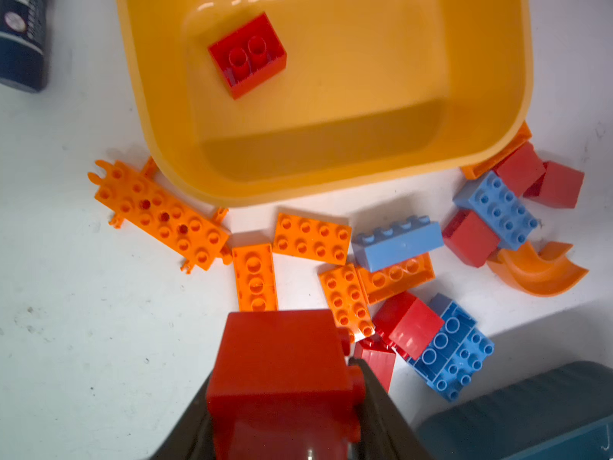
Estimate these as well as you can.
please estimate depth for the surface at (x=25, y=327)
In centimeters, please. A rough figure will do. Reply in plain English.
In this image, the depth of the surface at (x=25, y=327) is roughly 19 centimeters.
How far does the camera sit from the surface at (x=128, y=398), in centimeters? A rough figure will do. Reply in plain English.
The estimated depth of the surface at (x=128, y=398) from the camera is 21 centimeters.
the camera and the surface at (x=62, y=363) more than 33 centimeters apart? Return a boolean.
false
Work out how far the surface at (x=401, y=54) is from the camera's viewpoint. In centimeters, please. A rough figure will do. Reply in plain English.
Seen from the camera, the surface at (x=401, y=54) lies at a depth of 22 centimeters.
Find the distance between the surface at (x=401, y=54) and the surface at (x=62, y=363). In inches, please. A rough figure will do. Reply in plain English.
The vector from the surface at (x=401, y=54) to the surface at (x=62, y=363) has a length of 15 inches.
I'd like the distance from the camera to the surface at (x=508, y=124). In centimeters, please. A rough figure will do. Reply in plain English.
The range from the camera to the surface at (x=508, y=124) is 18 centimeters.
